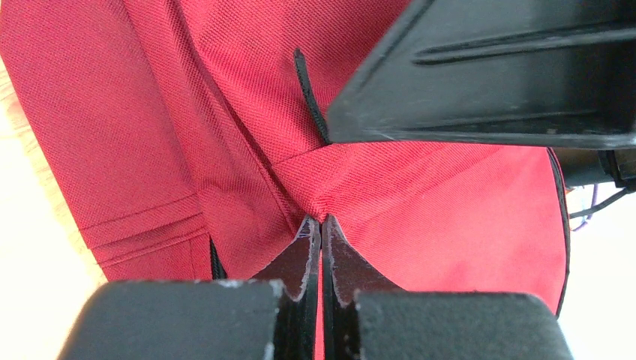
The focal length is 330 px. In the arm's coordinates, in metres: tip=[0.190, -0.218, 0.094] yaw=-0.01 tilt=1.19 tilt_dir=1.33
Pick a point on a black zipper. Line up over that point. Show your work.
Black zipper: at (553, 157)
Spot straight below the gripper: (259, 233)
Offset right in the image ≈ 0.228 m
Offset up in the image ≈ 0.069 m
Image right, in the arm's axes = (cos(yaw), sin(yaw)) = (cos(-0.01), sin(-0.01)) = (1.000, -0.010)
Image up, in the arm's axes = (-sin(yaw), cos(yaw)) = (0.010, 1.000)
Move = offset right × image right + offset up × image up = 0.228 × (1.000, -0.010) + 0.069 × (0.010, 1.000) = (0.229, 0.067) m
Target = tip + move = (0.190, -0.218) + (0.229, 0.067) = (0.419, -0.151) m
Distance to move = √(0.229² + 0.067²) = 0.239 m
Lined up to begin with (within 0.02 m)? 0.239 ≥ 0.02, so no
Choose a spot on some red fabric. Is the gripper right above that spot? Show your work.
Red fabric: at (223, 160)
Spot straight below the gripper: (259, 233)
Offset right in the image ≈ -0.044 m
Offset up in the image ≈ 0.025 m
Image right, in the arm's axes = (cos(yaw), sin(yaw)) = (cos(-0.01), sin(-0.01)) = (1.000, -0.010)
Image up, in the arm's axes = (-sin(yaw), cos(yaw)) = (0.010, 1.000)
Move = offset right × image right + offset up × image up = -0.044 × (1.000, -0.010) + 0.025 × (0.010, 1.000) = (-0.044, 0.025) m
Target = tip + move = (0.190, -0.218) + (-0.044, 0.025) = (0.146, -0.193) m
Distance to move = √((-0.044)² + 0.025²) = 0.051 m
Lined up (within 0.02 m)? 0.051 ≥ 0.02, so no
